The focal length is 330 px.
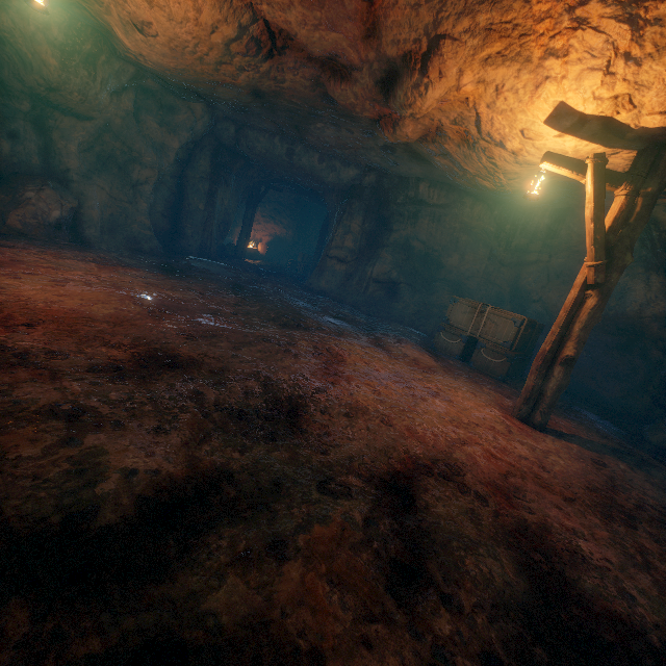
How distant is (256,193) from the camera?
1739cm

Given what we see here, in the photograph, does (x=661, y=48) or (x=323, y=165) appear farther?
(x=323, y=165)

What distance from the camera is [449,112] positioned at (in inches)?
251

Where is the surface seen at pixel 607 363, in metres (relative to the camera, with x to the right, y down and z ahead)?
(7.95, 0.89, 9.66)

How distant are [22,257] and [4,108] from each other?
17.9 ft

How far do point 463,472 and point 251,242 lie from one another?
2072 cm

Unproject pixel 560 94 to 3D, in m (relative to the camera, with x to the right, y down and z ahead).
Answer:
(3.21, -3.37, 4.70)

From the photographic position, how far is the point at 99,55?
25.7 feet

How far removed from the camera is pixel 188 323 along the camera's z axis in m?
5.22

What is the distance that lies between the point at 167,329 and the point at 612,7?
647 centimetres

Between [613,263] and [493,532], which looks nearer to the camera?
[493,532]

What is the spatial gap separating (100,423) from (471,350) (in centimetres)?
941

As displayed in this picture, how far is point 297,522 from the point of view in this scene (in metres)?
2.19

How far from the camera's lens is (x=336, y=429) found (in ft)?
11.8

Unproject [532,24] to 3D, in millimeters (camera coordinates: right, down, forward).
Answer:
(2487, -3851, 4156)

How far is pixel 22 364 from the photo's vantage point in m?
2.98

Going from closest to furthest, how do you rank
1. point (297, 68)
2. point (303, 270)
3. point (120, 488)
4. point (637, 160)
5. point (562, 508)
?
point (120, 488) → point (562, 508) → point (637, 160) → point (297, 68) → point (303, 270)

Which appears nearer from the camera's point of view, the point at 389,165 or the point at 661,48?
the point at 661,48

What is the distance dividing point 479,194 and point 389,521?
1148 centimetres

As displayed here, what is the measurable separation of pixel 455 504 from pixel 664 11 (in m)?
5.34

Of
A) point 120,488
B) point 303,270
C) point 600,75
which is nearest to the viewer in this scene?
point 120,488

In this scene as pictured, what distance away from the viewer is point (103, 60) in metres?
7.98

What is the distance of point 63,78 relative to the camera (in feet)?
25.3
